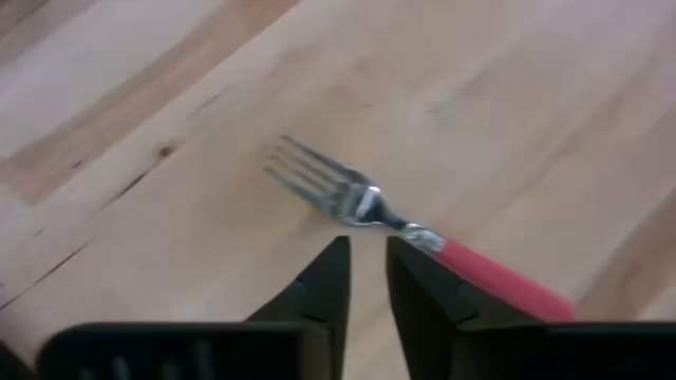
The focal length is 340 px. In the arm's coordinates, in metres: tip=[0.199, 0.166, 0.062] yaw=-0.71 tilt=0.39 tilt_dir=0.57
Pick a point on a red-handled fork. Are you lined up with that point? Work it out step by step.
Red-handled fork: pixel (330, 184)
Spot straight below the gripper: (344, 232)
Error right in the image ≈ -0.008 m
Error up in the image ≈ 0.025 m
Image right, in the arm's axes = (cos(yaw), sin(yaw)) = (cos(-0.71), sin(-0.71)) = (0.758, -0.652)
Image up, in the arm's axes = (-sin(yaw), cos(yaw)) = (0.652, 0.758)
Move = error right × image right + error up × image up = -0.008 × (0.758, -0.652) + 0.025 × (0.652, 0.758) = (0.010, 0.024) m
New position = tip + move = (0.199, 0.166) + (0.010, 0.024) = (0.209, 0.190) m
Length of the move = √(0.010² + 0.024²) = 0.026 m
Lined up (within 0.02 m)? 0.026 ≥ 0.02, so no
